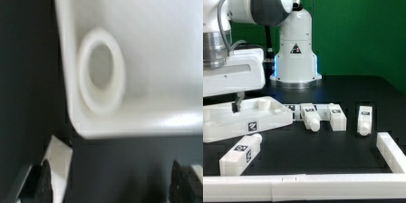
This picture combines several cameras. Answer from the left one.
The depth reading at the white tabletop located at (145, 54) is 0.132 m.
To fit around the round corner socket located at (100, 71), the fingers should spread 0.037 m.
